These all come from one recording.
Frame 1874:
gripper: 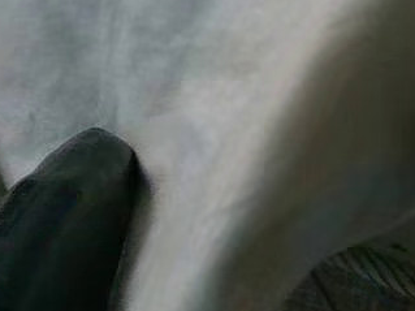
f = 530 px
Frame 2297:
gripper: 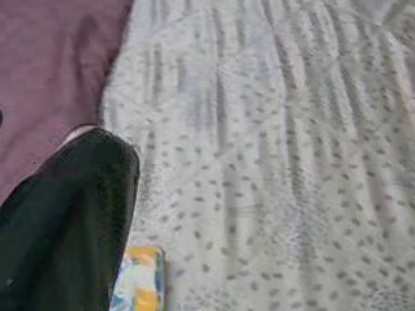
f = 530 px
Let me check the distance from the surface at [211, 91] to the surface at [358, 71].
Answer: 17.0 centimetres
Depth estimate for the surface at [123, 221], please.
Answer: 9.8 centimetres
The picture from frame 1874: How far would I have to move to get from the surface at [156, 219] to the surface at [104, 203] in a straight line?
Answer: 1.1 centimetres
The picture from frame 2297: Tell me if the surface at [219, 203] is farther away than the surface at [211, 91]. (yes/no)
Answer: no
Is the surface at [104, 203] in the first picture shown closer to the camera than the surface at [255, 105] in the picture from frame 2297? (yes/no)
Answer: yes
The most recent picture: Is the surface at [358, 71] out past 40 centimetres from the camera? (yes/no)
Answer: yes
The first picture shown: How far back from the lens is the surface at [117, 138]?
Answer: 9.1 centimetres
